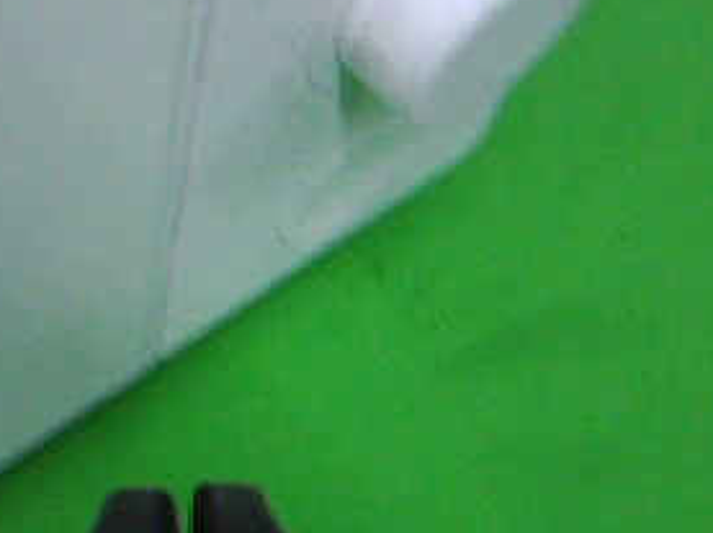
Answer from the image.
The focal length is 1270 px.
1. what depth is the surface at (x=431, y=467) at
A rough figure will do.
around 29 cm
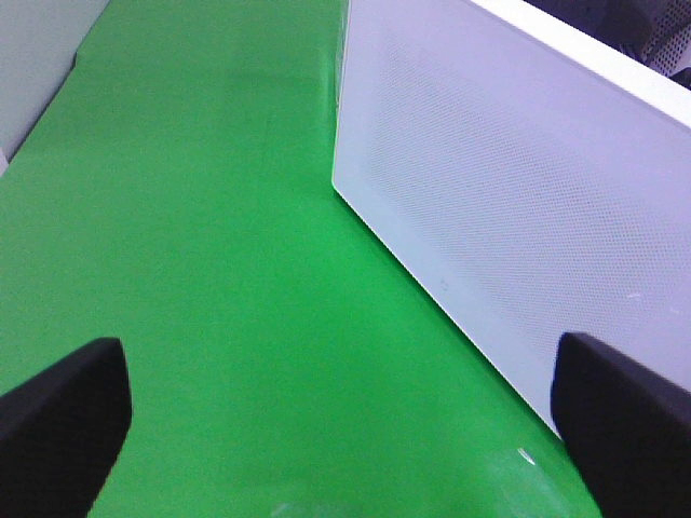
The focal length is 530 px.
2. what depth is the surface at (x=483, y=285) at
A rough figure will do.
around 39 cm
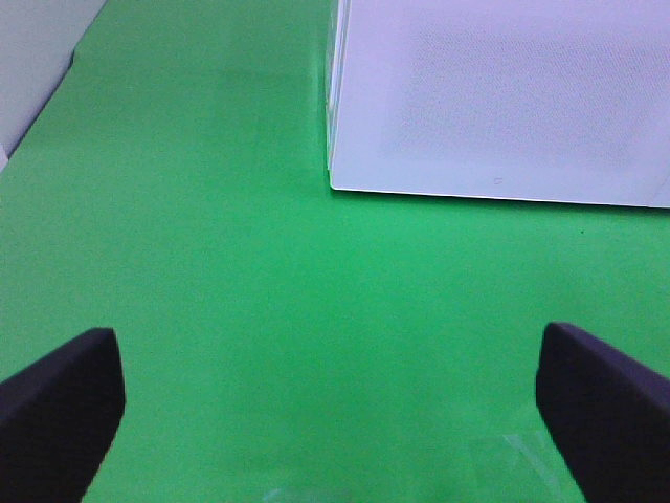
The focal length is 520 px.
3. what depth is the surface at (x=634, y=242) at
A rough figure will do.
around 54 cm
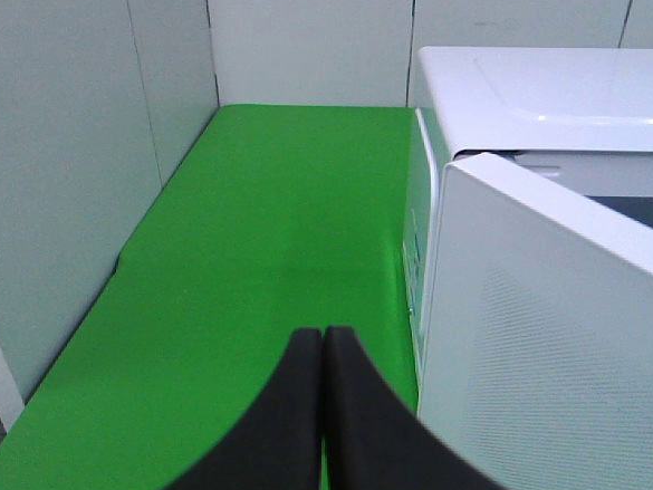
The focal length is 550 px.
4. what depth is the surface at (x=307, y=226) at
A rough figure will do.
around 73 cm
